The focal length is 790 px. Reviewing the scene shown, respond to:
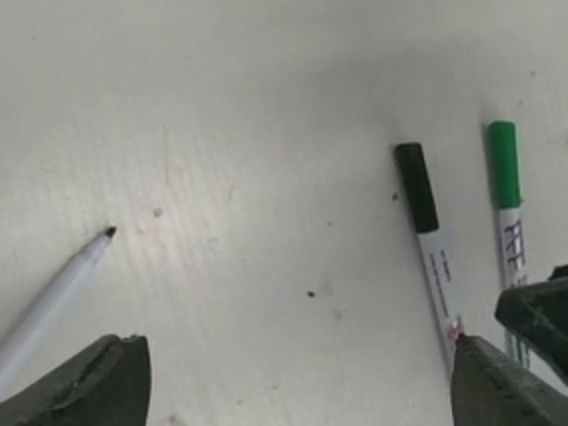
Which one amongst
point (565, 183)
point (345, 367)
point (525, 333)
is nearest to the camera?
point (525, 333)

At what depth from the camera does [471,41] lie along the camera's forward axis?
1.237 feet

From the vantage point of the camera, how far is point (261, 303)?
332 mm

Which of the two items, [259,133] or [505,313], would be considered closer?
[505,313]

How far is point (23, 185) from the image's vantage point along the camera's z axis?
0.973ft

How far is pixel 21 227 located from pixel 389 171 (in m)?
0.16

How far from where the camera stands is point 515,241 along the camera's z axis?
14.75 inches

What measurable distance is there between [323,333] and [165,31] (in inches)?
5.64

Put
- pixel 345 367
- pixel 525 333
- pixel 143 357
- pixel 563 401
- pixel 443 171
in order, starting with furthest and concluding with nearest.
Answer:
pixel 443 171 → pixel 345 367 → pixel 525 333 → pixel 143 357 → pixel 563 401

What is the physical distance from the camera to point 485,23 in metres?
0.38

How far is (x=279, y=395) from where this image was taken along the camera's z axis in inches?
13.17

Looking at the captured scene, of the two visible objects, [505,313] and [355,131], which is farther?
[355,131]

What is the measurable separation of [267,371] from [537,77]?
19.9cm

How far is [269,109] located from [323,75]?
0.03 meters

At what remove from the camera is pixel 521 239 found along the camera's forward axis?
0.38 meters

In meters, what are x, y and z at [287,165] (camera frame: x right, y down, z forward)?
(0.002, -0.020, 0.338)

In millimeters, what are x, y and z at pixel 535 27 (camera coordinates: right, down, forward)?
(125, -92, 392)

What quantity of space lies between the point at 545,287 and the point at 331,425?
12.6cm

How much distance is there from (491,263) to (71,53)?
0.21 meters

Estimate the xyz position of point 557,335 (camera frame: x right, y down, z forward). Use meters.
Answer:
(0.092, 0.041, 0.261)

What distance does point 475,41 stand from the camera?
1.240 feet

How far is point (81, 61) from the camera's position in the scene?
0.31 meters

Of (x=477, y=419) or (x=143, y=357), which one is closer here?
(x=477, y=419)
